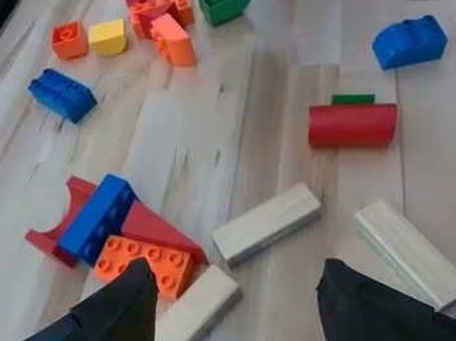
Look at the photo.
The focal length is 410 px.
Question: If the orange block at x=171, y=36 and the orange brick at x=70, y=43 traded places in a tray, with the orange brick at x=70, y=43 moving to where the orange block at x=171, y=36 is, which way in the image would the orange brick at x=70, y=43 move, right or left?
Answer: Right

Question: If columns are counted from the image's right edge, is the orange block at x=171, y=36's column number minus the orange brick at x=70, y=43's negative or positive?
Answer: Negative

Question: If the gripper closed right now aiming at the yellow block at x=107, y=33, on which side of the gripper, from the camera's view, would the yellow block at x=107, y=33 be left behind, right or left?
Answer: Left

